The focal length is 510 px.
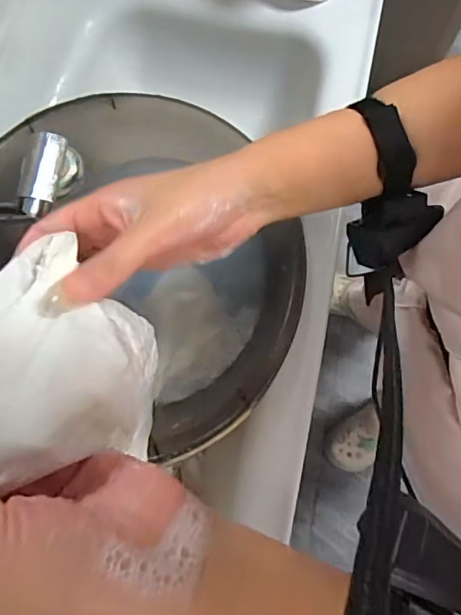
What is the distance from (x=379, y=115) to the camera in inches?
12.20

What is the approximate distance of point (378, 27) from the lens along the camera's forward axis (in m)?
0.612

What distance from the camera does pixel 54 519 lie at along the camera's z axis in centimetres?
22.9

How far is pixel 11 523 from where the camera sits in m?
0.224

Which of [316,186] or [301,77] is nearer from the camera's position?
[316,186]

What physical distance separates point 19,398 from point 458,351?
0.252 m

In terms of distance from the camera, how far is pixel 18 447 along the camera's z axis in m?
0.245

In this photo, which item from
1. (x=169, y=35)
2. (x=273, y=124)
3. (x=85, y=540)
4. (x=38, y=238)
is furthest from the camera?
(x=273, y=124)

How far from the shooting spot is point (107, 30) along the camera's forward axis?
0.640m

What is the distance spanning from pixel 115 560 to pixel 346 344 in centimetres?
122.7

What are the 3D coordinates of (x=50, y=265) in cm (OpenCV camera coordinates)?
(-9.1, -2.7, 27.7)

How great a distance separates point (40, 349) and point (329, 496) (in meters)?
1.270

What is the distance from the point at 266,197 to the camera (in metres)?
0.303

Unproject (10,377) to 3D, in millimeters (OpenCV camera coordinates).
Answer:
(-94, 24, 251)

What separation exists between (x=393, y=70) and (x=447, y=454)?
770 mm

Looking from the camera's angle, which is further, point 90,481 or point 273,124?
point 273,124

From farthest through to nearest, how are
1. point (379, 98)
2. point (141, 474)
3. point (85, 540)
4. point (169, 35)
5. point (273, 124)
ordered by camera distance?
1. point (273, 124)
2. point (169, 35)
3. point (379, 98)
4. point (141, 474)
5. point (85, 540)

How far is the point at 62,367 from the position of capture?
0.849 ft

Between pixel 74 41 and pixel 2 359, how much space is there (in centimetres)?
55.5

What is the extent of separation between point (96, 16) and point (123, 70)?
0.079 meters

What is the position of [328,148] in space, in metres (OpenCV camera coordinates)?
(0.064, -0.104, 0.311)

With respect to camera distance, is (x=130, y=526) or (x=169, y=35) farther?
(x=169, y=35)

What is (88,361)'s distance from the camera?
0.872 feet
